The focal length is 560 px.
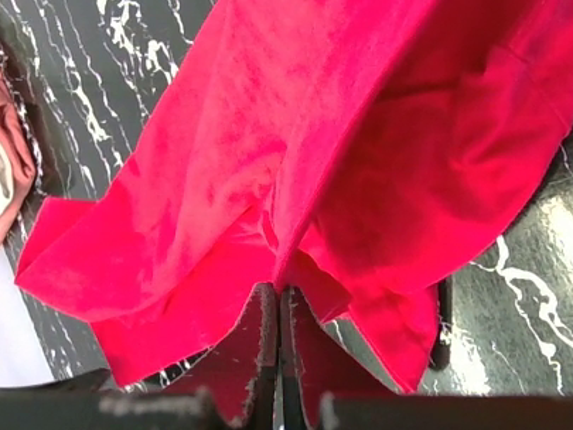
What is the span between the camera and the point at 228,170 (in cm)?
34.4

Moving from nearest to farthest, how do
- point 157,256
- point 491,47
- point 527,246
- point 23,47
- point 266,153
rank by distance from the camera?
point 491,47 → point 527,246 → point 266,153 → point 157,256 → point 23,47

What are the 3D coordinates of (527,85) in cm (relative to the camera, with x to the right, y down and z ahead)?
(9.8, -5.3, 22.6)

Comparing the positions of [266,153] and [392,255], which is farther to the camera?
[266,153]

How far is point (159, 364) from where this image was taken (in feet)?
1.714

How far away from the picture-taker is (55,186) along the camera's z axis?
62.0cm

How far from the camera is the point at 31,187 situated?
26.59 inches

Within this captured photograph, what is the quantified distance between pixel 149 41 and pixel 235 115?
0.467 feet

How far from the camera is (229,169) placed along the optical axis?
343 millimetres

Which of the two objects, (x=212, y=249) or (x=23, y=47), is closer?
(x=212, y=249)

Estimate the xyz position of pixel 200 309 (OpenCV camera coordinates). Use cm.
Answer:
(-7.0, 7.6, 44.5)

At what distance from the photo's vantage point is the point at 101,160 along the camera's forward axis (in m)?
0.528

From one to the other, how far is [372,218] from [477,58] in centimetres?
9.0

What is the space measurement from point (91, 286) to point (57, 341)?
0.317 meters

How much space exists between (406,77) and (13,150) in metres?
0.540

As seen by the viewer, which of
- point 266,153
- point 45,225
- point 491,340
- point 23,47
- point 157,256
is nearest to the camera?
point 491,340

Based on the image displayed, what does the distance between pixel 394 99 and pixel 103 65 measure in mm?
320

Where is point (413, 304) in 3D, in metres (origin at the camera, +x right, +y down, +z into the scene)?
(0.067, 0.048, 0.292)

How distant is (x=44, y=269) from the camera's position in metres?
0.483

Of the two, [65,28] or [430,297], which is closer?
[430,297]

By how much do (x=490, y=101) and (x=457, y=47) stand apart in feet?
0.087

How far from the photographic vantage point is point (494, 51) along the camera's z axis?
230mm

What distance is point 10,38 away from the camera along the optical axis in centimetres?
61.7
